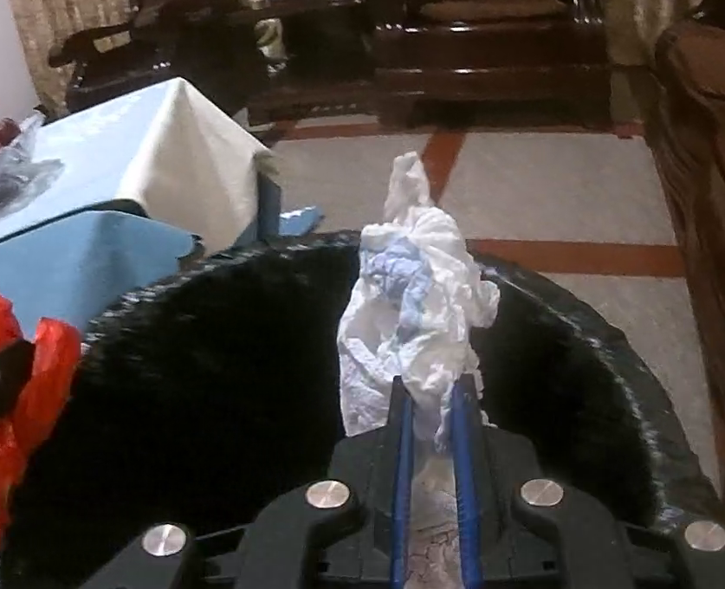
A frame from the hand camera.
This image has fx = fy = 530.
Q1. Given the spot at column 587, row 406 and the spot at column 631, row 42, return the one closer to the camera.
A1. The spot at column 587, row 406

Q2. Quick check: how far is the spot at column 579, row 210 from the spot at column 631, row 42? Roughly is fine. Don't use digits.
A2. One thousand three hundred eighty-one millimetres

Q3. Tell me the distance from the viewpoint to the spot at column 644, row 576. Roughly is fine. Don't use digits.
A3. Sixty-one millimetres

Q4. Give me the range from the camera to the spot at column 436, row 443. Roughly is fine. Don't use digits.
A4. One hundred sixteen millimetres

Q5. Could you check if the spot at column 529, row 413 is closer to the camera than 500 millimetres?
A5. Yes

Q6. Which is at a greater distance from the camera, the spot at column 356, row 327 or the spot at column 579, row 210?
A6. The spot at column 579, row 210

Q7. Find the distance between the spot at column 436, row 443 and the spot at column 529, row 413. Roughly is fine. Don't use digits.
A7. One hundred eighty-two millimetres

